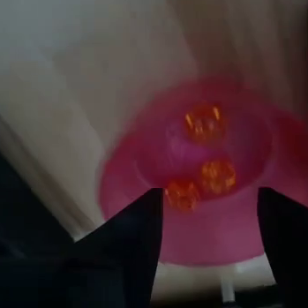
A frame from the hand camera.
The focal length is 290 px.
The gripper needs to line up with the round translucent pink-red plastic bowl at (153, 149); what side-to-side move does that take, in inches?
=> Should be 1.1 inches to the left.
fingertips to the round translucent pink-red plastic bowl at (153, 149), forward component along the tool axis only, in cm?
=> 7.2 centimetres from the fingertips.
